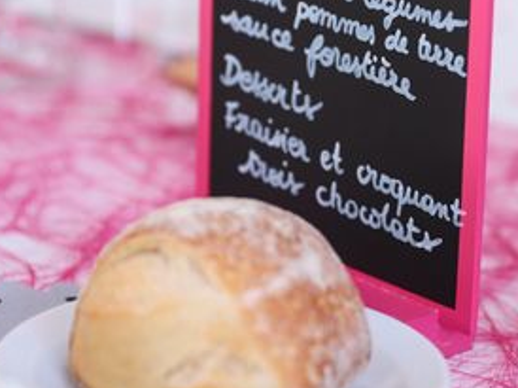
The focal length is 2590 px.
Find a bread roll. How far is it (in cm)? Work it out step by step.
Position in the image: (220, 322)
Endpoints: (76, 322), (367, 330)
Size in pixels = √((367 - 76)² + (330 - 322)²) = 291 px
True size ≈ 8.3 cm
Distance from the camera = focal length · true size / size in pixels = 2590 · 8.3 / 291 = 73.9 cm
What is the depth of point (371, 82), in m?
0.86
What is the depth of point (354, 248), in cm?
87.8
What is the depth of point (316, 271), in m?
0.75
